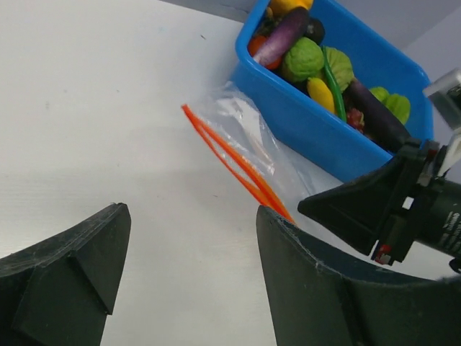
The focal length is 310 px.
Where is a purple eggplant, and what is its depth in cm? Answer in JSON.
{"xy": [289, 30], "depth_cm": 50.0}
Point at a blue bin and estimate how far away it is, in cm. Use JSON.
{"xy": [306, 127], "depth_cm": 50.4}
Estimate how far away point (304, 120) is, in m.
0.49
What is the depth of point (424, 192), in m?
0.22
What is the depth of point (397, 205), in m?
0.24
